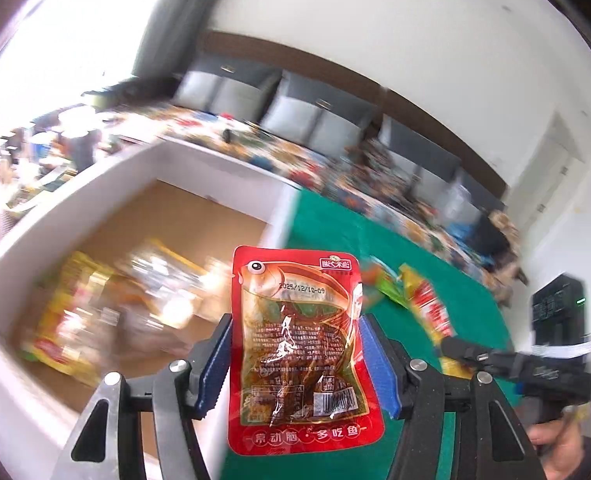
Which is farther away in this picture, the white box located at (216, 161) or the spot at pixel (494, 256)?
=> spot at pixel (494, 256)
Now determine: the spot at pixel (386, 230) or the red fish pouch located at (300, 347), which is farther from the camera?
=> spot at pixel (386, 230)
Quick one: the spot at pixel (204, 159) or the spot at pixel (271, 84), which is farther out from the camera?
=> spot at pixel (271, 84)
What's the spatial distance between the spot at pixel (441, 218) and the red fish pouch located at (300, 347)? In meters, please. Round it.
=> 1.56
So how far away from us is the spot at pixel (387, 242) in this picture? In meters, please. Round it.
=> 0.65
Between the white box located at (216, 161) and the spot at pixel (204, 159), what's the distance? In meters, please. Round it.
=> 0.03
Is the gap between the camera and the spot at pixel (441, 218) smaller than 3 metres? (yes/no)
=> yes
Tell me how far into the scene the spot at pixel (463, 247) sits, measured from the camera. In meters, please. Round it.
=> 1.22
